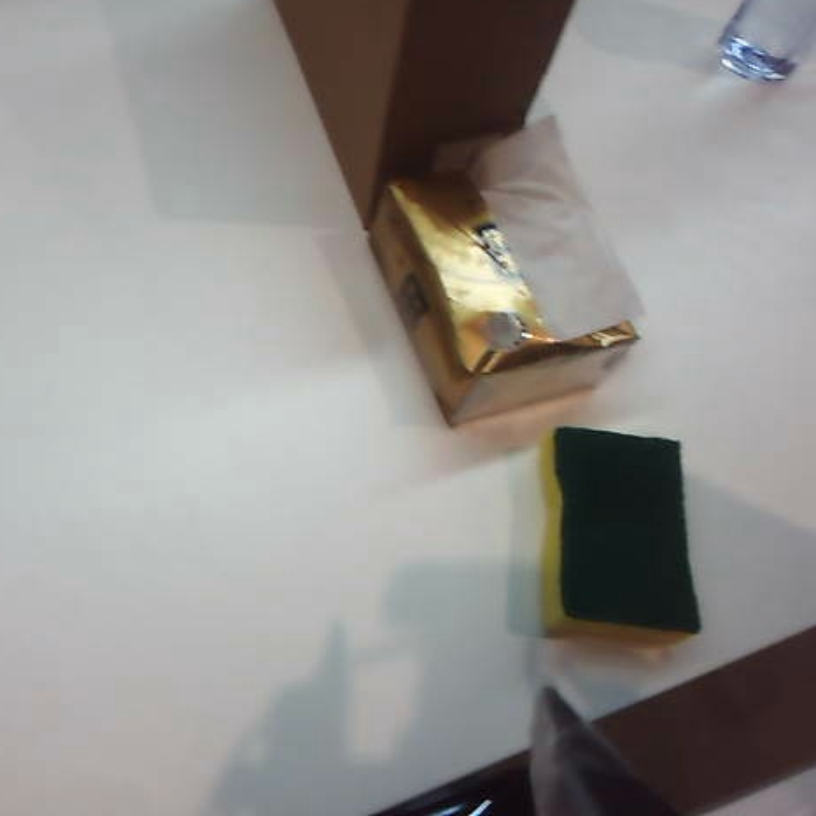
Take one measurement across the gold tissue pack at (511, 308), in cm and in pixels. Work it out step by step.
Real size ≈ 13.8 cm
Edge pixels: (453, 174), (550, 396)
Size in pixels = √((550 - 453)² + (396 - 174)²) = 242 px
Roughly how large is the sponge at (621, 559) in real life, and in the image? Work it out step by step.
Real size ≈ 10.5 cm
Edge pixels: (621, 435), (621, 638)
Size in pixels = 638 - 435 = 203 px
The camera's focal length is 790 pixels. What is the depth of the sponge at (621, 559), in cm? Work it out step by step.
Distance = focal length · real size / size in pixels = 790 · 10.5 / 203 = 40.9 cm
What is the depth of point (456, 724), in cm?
38.3
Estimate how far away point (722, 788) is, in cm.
39.0
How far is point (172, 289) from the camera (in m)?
0.474
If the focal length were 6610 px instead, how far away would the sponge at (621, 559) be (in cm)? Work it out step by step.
Distance = focal length · real size / size in pixels = 6610 · 10.5 / 203 = 341.9 cm
